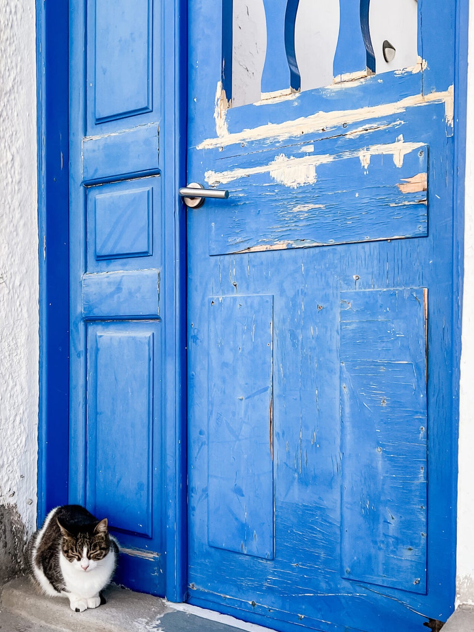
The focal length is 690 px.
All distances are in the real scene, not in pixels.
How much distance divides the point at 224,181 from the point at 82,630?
1429 millimetres

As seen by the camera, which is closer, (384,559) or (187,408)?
(384,559)

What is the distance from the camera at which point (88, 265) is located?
2454mm

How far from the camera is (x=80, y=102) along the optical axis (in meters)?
2.47

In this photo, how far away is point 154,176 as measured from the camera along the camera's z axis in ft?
7.47

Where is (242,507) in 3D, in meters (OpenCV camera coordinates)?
(0.02, 0.58, 2.07)

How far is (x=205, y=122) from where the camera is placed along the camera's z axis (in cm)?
219

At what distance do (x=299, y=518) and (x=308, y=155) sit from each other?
1030 mm

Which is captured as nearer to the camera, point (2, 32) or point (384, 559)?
point (384, 559)

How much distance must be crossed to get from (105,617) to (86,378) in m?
0.82

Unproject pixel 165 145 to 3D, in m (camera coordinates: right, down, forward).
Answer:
(-0.23, -0.55, 2.22)

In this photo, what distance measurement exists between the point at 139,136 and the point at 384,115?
83 centimetres

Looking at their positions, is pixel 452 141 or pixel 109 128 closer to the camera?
pixel 452 141

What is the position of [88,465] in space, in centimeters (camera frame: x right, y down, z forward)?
(-53, 54, 242)

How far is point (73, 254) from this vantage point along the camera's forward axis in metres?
2.49

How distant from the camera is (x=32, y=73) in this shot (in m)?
2.43

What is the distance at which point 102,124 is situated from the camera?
2417 mm

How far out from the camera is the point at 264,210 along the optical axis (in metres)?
2.05

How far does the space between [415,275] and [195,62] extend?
3.29ft

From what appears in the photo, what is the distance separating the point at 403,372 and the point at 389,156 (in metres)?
0.56

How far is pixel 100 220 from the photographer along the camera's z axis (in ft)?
7.88
